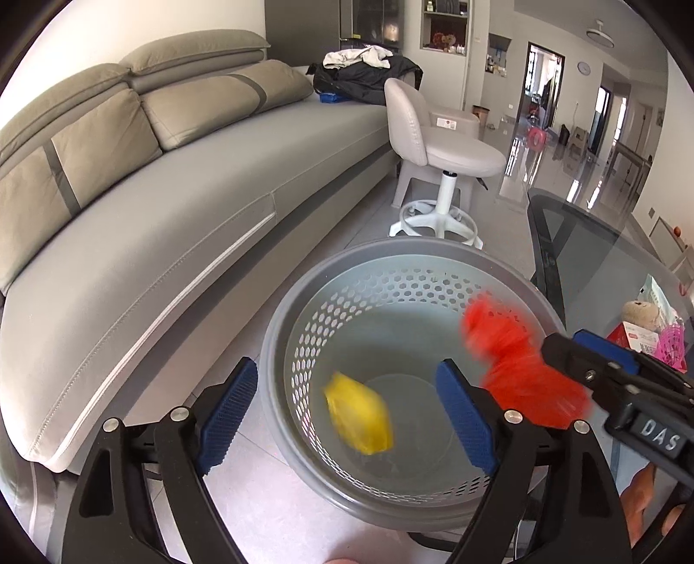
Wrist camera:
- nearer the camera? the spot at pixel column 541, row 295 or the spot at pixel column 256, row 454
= spot at pixel column 541, row 295
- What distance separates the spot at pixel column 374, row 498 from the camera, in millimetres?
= 117
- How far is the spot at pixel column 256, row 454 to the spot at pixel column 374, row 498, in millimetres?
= 443
